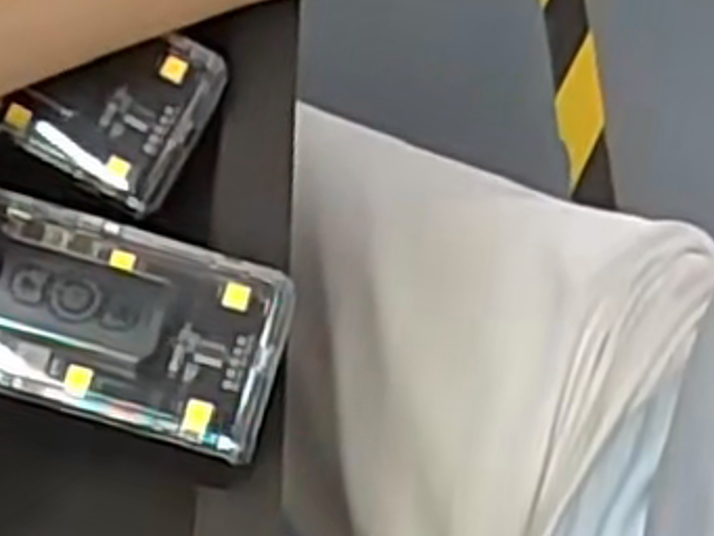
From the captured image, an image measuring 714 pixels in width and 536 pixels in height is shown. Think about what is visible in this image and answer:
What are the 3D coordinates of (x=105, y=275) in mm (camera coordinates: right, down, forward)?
(-52, 2, 295)

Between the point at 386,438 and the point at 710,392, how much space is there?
27.7 centimetres

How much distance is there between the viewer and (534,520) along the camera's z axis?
0.56 metres

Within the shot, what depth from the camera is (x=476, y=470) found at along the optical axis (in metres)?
0.56

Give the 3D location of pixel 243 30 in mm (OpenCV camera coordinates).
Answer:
(-27, -58, 343)

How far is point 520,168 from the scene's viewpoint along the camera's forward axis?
1.33 m

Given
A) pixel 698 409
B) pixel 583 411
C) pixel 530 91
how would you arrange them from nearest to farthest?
pixel 698 409 < pixel 583 411 < pixel 530 91

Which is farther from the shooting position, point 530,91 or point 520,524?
point 530,91

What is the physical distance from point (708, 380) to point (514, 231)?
29.5 cm

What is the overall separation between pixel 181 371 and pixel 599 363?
11.73 inches

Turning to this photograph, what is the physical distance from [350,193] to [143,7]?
289mm

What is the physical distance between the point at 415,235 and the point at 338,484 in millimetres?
107

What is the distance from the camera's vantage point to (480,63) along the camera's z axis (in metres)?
1.26

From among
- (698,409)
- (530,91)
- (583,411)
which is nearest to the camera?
(698,409)

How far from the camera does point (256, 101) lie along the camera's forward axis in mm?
345

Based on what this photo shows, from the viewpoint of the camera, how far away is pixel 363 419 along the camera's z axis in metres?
0.57

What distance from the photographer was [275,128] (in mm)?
346

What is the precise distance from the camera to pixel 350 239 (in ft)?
1.88

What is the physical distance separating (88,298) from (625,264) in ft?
1.12

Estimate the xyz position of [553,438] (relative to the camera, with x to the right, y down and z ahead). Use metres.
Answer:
(0.078, 0.068, 0.562)

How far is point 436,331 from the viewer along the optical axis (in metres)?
0.56

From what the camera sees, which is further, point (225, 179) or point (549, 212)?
point (549, 212)

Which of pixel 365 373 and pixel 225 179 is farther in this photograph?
pixel 365 373
